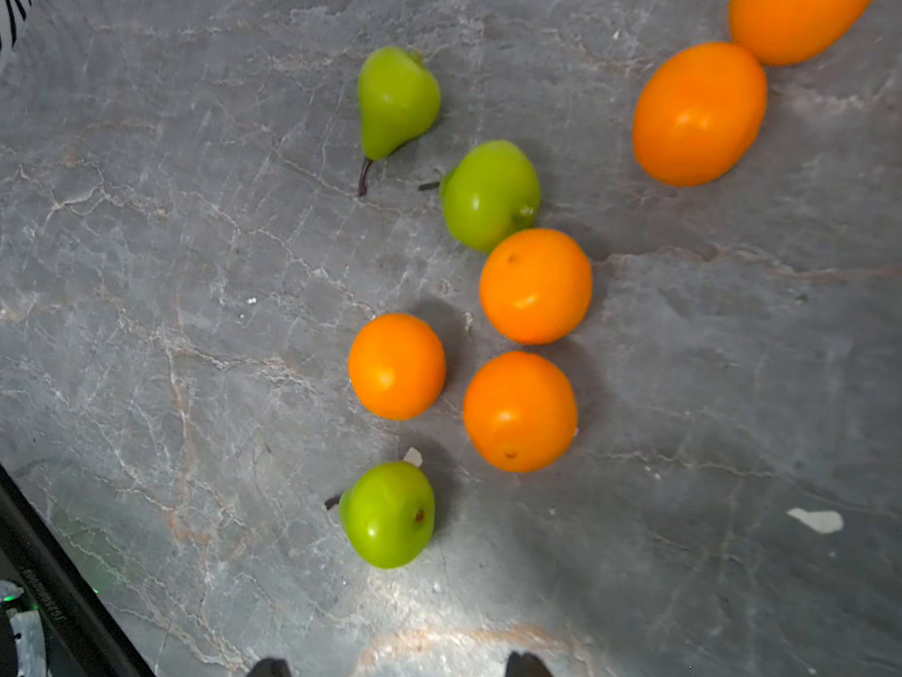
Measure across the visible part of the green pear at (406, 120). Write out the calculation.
Actual size ≈ 2.6 cm
Opposite edges: (362, 121), (436, 120)
Apparent size = √((436 - 362)² + (121 - 120)²) = 74 px
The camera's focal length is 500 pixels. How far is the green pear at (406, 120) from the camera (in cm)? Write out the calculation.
Distance = focal length · actual size / apparent size = 500 · 2.6 / 74 = 17.6 cm
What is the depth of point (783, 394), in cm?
13.8
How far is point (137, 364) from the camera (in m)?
0.24
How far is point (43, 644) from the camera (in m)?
0.22
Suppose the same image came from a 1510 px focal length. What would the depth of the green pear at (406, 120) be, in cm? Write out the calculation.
Distance = focal length · actual size / apparent size = 1510 · 2.6 / 74 = 53.1 cm
